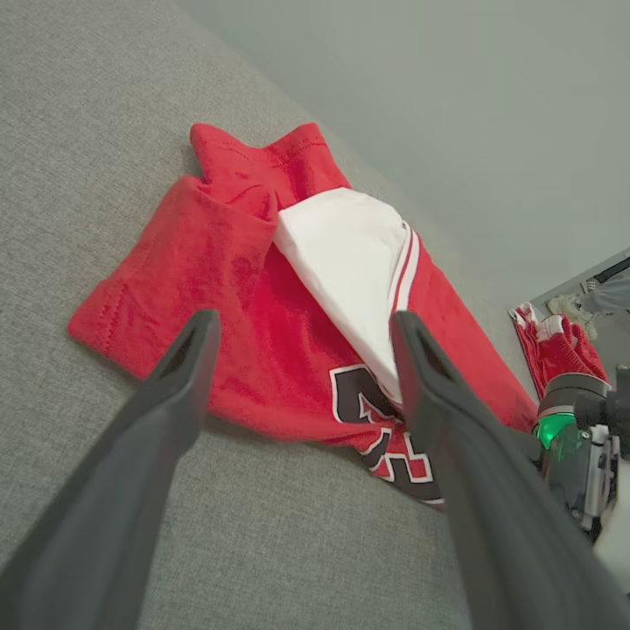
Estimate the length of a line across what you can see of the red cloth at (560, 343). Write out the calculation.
Actual size ≈ 6.2 cm
Endpoints: (525, 355), (586, 335)
Size in the image = √((586 − 525)² + (355 − 335)²) = 64 px
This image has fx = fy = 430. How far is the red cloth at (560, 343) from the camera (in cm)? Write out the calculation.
Distance from the camera = focal length × actual size ÷ size in the image = 430 × 6.2 ÷ 64 = 41.7 cm
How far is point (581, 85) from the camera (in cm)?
61.9
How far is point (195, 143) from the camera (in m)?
0.233
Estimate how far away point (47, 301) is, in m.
0.166
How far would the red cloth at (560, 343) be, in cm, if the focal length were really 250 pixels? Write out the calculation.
Distance from the camera = focal length × actual size ÷ size in the image = 250 × 6.2 ÷ 64 = 24.2 cm
